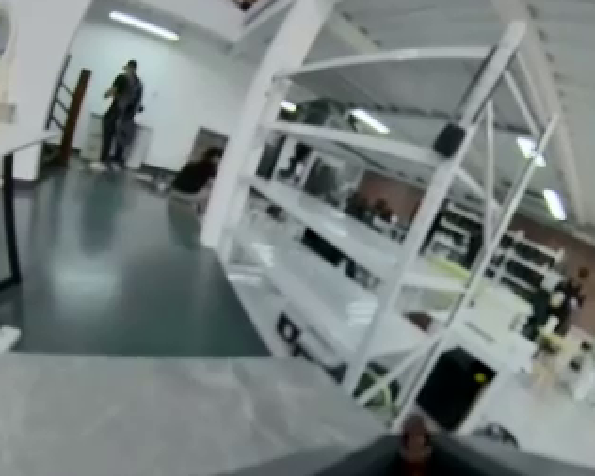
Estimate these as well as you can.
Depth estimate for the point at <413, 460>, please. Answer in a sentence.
It's roughly 7 centimetres from the lens.
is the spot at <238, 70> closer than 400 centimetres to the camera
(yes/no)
No
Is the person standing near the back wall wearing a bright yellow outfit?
No, that person is wearing dark clothes.
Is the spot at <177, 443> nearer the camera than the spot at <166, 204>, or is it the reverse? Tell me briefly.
Closer: the spot at <177, 443>
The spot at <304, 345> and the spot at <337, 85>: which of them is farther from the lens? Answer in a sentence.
The spot at <337, 85> is deeper.
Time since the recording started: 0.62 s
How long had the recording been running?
It had been running for 0.62 s.
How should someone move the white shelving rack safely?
Clear its shelves first, then have two people hold it by the upright posts and keep it level.
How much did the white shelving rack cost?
Can't tell from the photo.
